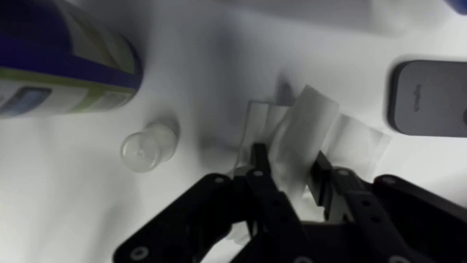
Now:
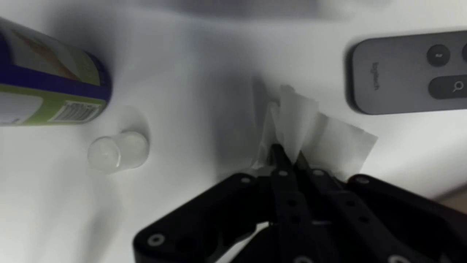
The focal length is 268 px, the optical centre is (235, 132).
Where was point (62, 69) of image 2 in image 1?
[107, 57]
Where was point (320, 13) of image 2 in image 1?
[371, 25]
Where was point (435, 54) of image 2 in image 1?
out of view
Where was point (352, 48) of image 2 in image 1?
[399, 66]
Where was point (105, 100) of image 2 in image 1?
[135, 89]
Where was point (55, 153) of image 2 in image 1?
[71, 139]
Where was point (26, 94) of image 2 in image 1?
[76, 86]
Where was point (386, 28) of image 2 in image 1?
[432, 50]
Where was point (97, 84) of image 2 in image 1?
[132, 72]
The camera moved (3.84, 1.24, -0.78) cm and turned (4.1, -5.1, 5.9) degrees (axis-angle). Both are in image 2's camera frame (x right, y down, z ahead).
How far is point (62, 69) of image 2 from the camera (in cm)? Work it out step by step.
Match in image 1: (107, 57)
Lens distortion: small
Without the rotation = (107, 57) rotated by (-4.1, 5.1, -5.9) degrees = (131, 91)
Parallax in x = 131 - 62 = 69 px
Pixels from centre = 131 - 235 = -104 px
Depth = (focal length * move right - pixels from centre * move ahead) / parallax = (268 * 3.84 - (-104) * (-0.78)) / 69 = (1029.12 - 81.12) / 69 = 948 / 69 = 13.7 cm
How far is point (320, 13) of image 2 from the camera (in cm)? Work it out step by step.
Match in image 1: (371, 25)
Lens distortion: small
Without the rotation = (371, 25) rotated by (-4.1, 5.1, -5.9) degrees = (387, 27)
Parallax in x = 387 - 320 = 67 px
Pixels from centre = 387 - 235 = 152 px
Depth = (focal length * move right - pixels from centre * move ahead) / parallax = (268 * 3.84 - 152 * (-0.78)) / 67 = (1029.12 - (-118.56)) / 67 = 1147.68 / 67 = 17.1 cm
